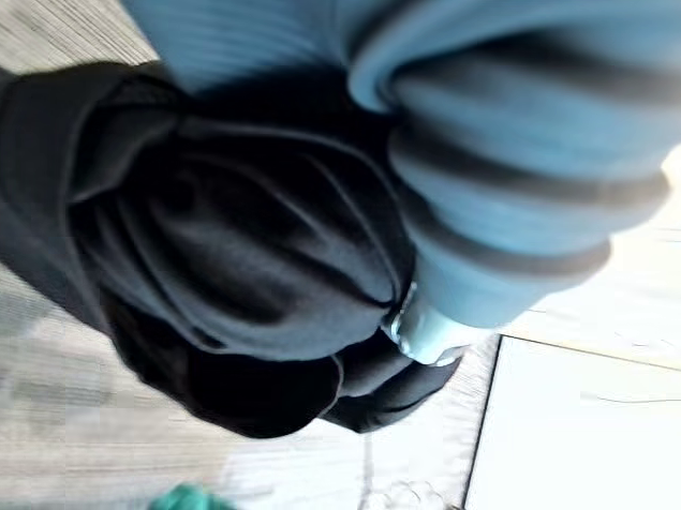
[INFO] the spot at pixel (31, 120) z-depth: 10.6 cm
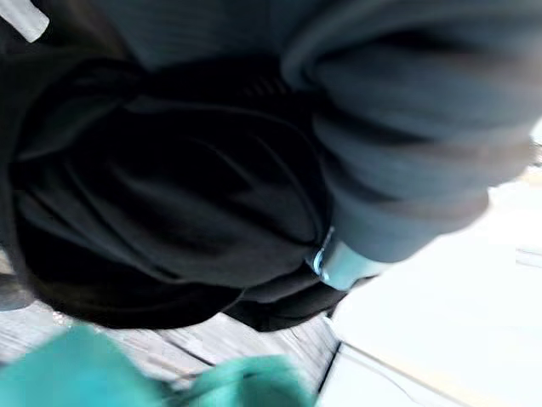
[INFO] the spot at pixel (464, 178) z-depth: 6.7 cm
